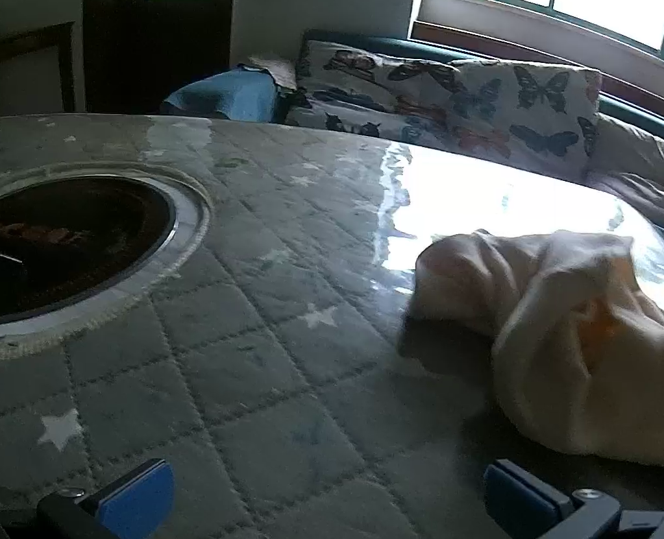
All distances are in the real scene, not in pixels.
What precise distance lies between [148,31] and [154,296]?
2547 millimetres

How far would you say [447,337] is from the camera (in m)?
0.278

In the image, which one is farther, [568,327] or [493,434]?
[493,434]

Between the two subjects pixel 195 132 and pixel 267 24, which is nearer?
pixel 195 132

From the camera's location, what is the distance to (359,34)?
6.128 ft

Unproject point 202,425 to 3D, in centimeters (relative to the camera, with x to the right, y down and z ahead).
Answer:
(-5.9, 6.9, 20.5)

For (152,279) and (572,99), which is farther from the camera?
(572,99)

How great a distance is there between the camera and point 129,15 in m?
2.263

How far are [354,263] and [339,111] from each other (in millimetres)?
1443

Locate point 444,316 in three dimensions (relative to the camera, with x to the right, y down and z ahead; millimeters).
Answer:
(65, 26, 270)

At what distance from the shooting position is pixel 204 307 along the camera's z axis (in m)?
0.281

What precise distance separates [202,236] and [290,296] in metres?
0.098

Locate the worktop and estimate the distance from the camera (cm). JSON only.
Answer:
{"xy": [265, 390], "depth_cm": 22.9}

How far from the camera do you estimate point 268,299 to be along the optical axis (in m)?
0.295

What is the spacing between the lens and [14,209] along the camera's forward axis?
386 mm

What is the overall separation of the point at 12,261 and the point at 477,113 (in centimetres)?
168.1

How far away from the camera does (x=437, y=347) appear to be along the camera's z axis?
270 mm

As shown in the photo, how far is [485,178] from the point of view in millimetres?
535
